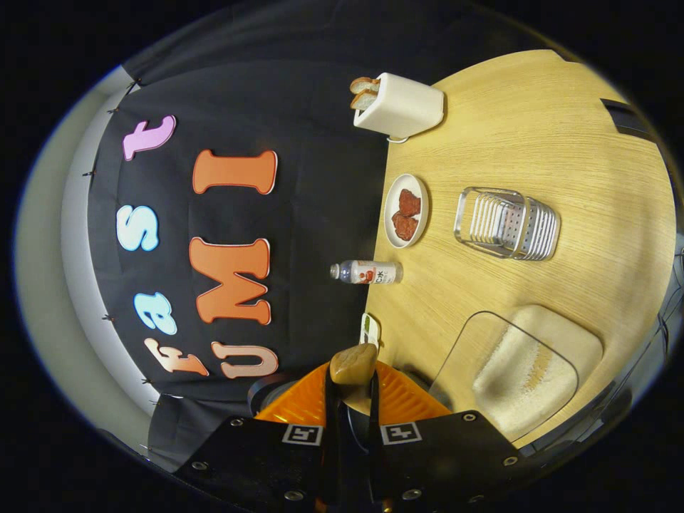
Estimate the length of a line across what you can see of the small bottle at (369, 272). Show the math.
True size: about 19.0 cm
Edges: (330, 272), (402, 272)
Size in the image = 402 - 330 = 72 px
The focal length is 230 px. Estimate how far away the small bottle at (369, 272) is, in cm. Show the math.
Depth = focal length * true size / size in the image = 230 * 19.0 / 72 = 60.7 cm
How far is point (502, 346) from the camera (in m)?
0.253
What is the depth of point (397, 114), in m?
0.365
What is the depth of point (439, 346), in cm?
42.3
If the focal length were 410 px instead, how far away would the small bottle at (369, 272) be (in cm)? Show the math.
Depth = focal length * true size / size in the image = 410 * 19.0 / 72 = 108.2 cm
